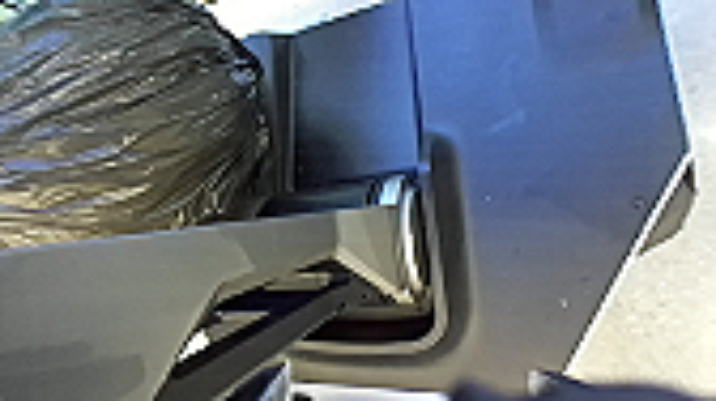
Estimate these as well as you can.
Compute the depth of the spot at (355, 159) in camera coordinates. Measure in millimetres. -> 470 millimetres
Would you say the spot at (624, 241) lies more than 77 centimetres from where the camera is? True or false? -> false
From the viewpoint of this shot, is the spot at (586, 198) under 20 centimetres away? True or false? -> false
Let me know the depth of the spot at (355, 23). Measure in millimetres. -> 497 millimetres
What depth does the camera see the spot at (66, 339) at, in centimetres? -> 11.5 centimetres
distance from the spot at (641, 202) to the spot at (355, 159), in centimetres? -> 28.8 centimetres
